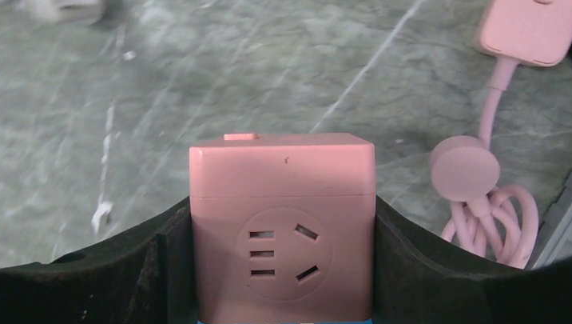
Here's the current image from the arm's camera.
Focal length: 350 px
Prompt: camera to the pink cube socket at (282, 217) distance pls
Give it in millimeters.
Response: 108

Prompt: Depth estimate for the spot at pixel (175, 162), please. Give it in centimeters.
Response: 26.9

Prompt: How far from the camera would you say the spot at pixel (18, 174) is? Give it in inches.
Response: 11.8

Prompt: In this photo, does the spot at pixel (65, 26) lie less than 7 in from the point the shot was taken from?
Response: No

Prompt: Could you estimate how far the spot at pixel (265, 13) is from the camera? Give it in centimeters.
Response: 22.8

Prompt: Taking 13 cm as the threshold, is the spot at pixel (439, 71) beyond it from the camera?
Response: Yes

